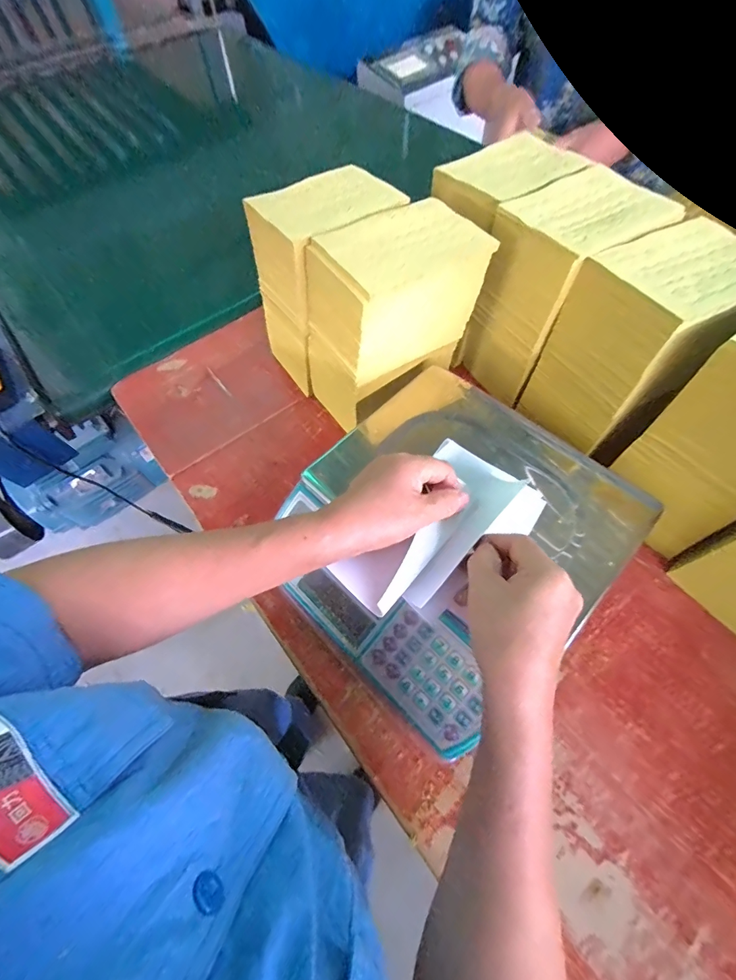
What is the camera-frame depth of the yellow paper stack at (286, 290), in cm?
56.1
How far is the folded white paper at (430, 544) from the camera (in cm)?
36.6
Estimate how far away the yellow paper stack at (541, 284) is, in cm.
52.3
